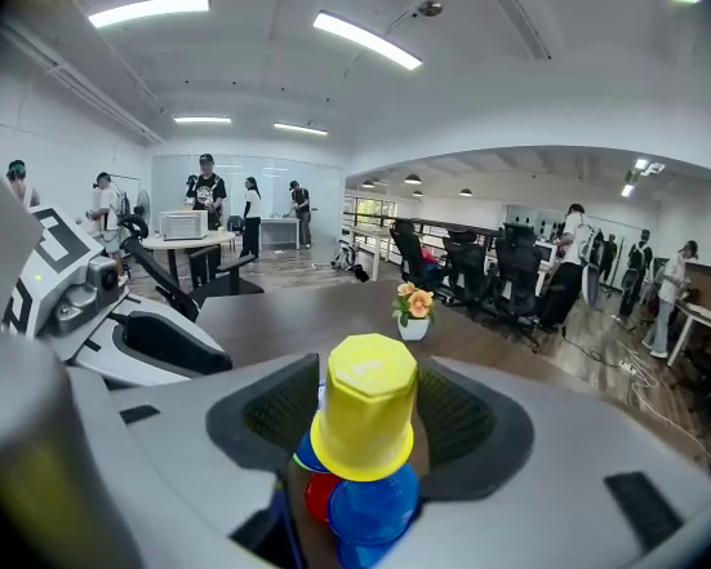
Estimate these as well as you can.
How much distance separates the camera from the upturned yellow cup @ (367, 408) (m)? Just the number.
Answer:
0.085
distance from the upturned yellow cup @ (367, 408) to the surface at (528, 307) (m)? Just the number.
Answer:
1.905
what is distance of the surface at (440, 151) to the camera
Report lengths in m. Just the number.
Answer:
2.462
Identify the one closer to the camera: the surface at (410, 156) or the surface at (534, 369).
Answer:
surface at (534, 369)
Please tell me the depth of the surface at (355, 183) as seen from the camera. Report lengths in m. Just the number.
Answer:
5.151
